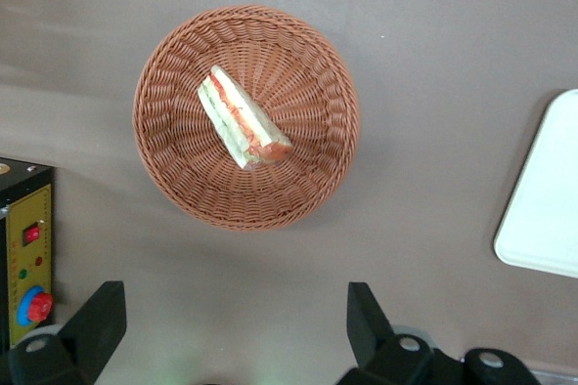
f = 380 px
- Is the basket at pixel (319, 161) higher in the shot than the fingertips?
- yes
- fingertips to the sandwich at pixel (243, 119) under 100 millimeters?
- no
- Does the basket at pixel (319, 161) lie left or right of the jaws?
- right
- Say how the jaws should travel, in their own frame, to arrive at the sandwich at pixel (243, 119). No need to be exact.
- left 1 centimeter; up 6 centimeters; forward 29 centimeters
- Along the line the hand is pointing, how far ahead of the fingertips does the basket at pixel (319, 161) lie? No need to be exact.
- around 37 centimeters
